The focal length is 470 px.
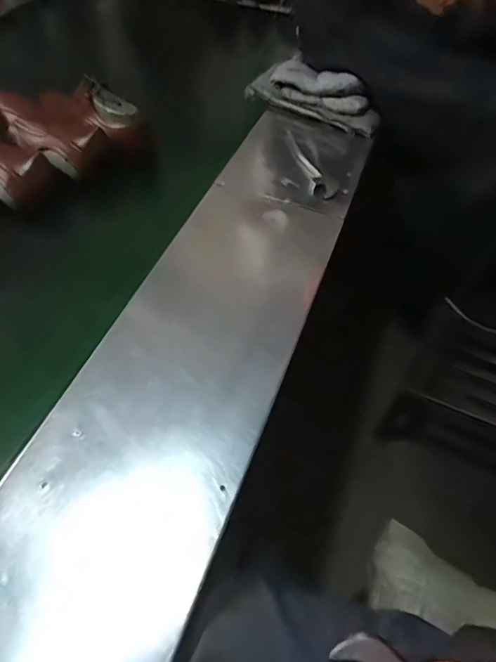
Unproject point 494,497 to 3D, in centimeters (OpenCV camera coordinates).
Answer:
(62.4, 42.3, 119.0)

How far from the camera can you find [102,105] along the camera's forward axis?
816mm

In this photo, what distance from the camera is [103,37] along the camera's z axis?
1949mm

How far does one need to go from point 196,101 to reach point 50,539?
6.229 ft

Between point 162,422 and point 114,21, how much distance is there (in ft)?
6.35

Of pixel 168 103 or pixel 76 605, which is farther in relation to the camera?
pixel 168 103

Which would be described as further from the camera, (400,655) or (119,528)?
(119,528)

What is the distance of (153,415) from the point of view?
50.8 centimetres

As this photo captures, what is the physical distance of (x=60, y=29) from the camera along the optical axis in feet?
4.99

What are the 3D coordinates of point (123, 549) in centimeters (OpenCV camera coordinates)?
(-11.7, 20.5, 44.0)

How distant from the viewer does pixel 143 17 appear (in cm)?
175.1

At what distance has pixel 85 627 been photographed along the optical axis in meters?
0.40

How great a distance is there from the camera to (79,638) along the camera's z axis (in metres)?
0.39

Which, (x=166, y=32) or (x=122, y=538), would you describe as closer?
(x=122, y=538)

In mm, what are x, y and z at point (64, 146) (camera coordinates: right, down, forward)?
(-306, -307, 783)

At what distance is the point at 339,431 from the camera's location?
1318 mm

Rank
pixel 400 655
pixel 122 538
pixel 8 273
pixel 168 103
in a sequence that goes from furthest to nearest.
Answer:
pixel 168 103, pixel 8 273, pixel 122 538, pixel 400 655

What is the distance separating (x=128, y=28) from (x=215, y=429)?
1.91m

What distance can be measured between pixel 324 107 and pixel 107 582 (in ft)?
2.74

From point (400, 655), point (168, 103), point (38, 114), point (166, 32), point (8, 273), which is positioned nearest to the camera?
point (400, 655)

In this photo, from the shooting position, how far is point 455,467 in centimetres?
121.5

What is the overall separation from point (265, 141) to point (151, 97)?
4.376ft

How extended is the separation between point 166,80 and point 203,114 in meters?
0.20
